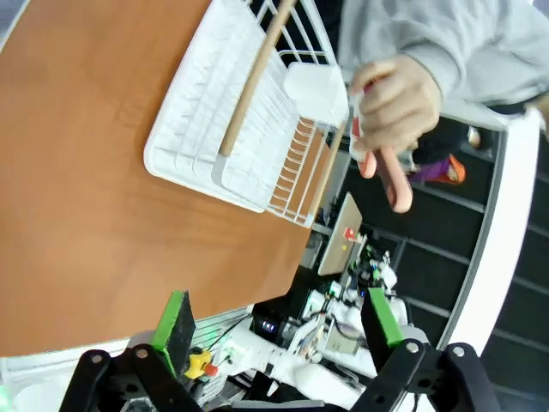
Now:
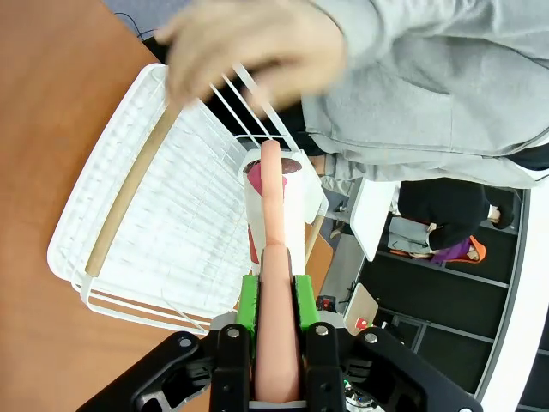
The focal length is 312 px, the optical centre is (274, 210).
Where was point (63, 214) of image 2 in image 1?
[158, 115]
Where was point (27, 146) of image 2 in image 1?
[129, 55]
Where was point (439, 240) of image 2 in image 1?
[422, 158]
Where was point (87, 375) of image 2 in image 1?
[160, 269]
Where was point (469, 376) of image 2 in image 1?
[446, 294]
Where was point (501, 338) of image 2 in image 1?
[476, 262]
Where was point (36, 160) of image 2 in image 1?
[137, 68]
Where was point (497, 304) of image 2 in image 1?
[473, 227]
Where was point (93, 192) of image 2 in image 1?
[179, 97]
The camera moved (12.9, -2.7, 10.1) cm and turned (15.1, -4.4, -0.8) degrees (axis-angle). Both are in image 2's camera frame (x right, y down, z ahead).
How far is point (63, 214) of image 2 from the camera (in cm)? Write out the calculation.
Same point in image 1: (158, 115)
Lens distortion: too large to triangulate
Depth ≈ 31.4 cm
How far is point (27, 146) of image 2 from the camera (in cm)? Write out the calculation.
Same point in image 1: (129, 55)
Lens distortion: too large to triangulate
Depth ≈ 26.3 cm
